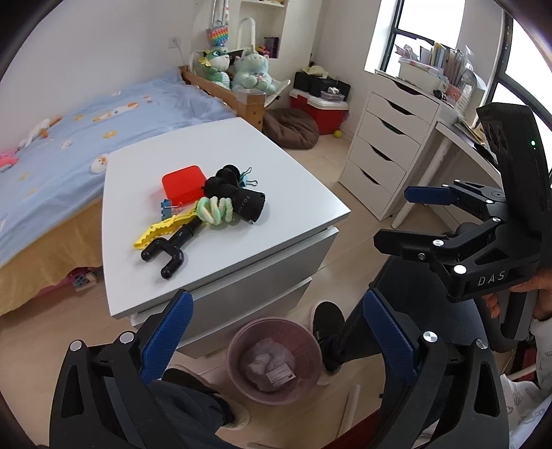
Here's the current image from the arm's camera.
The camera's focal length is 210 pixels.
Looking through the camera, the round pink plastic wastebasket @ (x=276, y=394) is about 44.6 centimeters away.
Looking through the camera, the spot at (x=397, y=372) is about 6.3 centimeters away.
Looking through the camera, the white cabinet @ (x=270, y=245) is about 25.0 centimeters away.
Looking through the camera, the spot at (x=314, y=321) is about 64.2 centimeters away.
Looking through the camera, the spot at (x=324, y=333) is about 58.6 centimeters away.
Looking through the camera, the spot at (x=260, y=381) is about 49.2 centimeters away.
